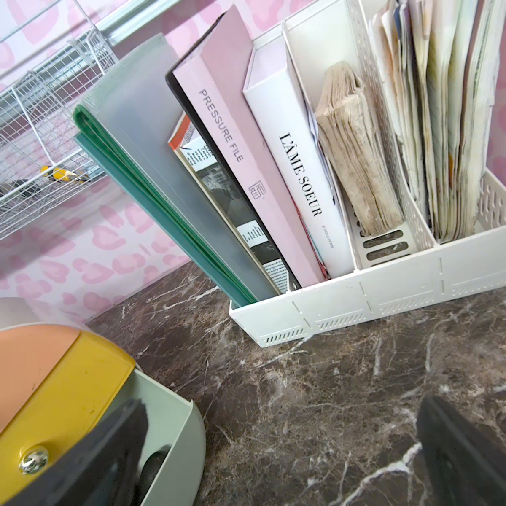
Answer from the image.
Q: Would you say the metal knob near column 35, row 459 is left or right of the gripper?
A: left
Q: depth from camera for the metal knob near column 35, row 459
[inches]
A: 10.8 inches
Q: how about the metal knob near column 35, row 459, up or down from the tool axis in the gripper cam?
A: down
